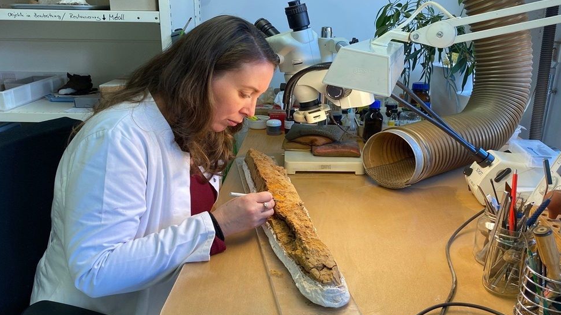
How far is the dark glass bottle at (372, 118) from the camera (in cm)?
168.4
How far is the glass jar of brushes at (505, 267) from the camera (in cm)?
84.4
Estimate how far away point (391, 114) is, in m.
1.87
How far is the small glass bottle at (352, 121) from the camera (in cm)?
186.4
